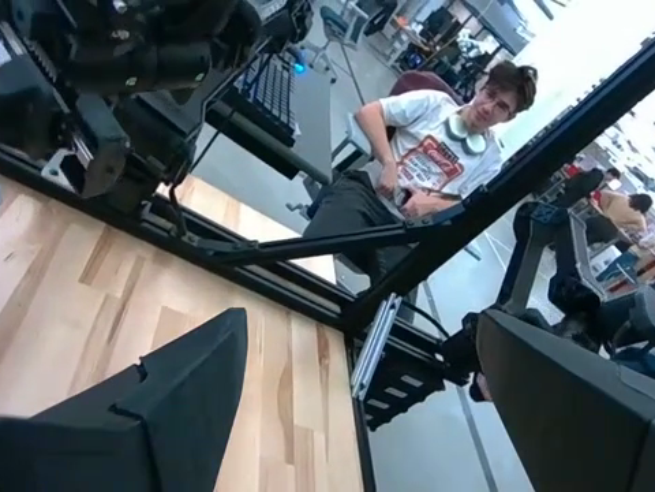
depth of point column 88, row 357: 39.7 cm
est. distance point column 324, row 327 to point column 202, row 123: 33.4 cm
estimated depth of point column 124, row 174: 47.2 cm
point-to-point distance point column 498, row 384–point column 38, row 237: 48.0 cm
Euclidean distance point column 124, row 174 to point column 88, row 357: 19.3 cm
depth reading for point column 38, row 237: 44.2 cm
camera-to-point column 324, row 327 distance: 64.9 cm
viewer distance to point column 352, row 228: 154.4 cm
